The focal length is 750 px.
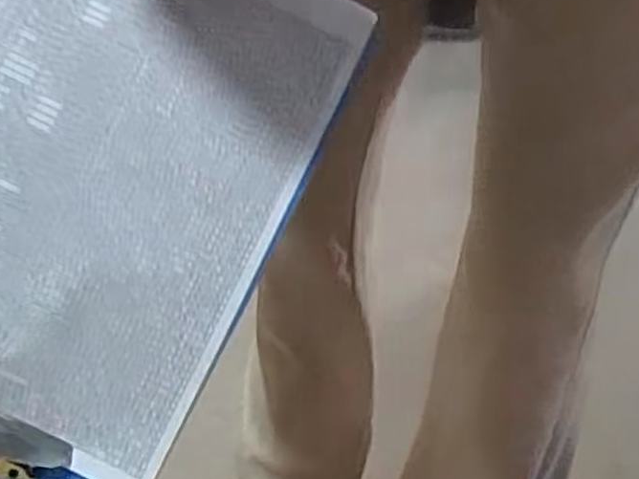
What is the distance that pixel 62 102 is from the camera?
1.270ft

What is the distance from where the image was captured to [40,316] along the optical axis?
0.386 m

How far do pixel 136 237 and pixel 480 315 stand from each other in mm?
275

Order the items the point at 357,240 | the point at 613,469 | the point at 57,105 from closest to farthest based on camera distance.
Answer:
the point at 57,105 < the point at 357,240 < the point at 613,469

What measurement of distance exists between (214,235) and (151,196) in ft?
0.131

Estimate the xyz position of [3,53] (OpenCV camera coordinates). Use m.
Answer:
(-0.168, -0.099, 0.382)

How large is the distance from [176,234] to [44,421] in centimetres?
12.2

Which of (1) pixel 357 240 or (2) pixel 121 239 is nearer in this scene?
(2) pixel 121 239

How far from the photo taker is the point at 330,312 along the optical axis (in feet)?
2.276

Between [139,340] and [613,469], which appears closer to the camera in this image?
[139,340]

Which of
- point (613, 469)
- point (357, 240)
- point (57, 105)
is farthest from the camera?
point (613, 469)

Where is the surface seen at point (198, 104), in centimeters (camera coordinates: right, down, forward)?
(-6.5, -7.3, 39.8)

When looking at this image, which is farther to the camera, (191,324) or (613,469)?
(613,469)

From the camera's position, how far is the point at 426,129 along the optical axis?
1219 mm

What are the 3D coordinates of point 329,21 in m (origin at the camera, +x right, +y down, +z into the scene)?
(0.005, -0.118, 0.403)

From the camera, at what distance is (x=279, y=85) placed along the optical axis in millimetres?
403

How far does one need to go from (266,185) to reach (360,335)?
336mm

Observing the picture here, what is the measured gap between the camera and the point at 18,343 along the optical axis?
38.6 centimetres

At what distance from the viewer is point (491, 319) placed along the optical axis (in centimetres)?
54.7

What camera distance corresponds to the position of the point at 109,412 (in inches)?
15.64

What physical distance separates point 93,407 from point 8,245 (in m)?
0.098

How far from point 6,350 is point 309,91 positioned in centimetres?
21.3

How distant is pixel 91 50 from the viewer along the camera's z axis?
0.390 m
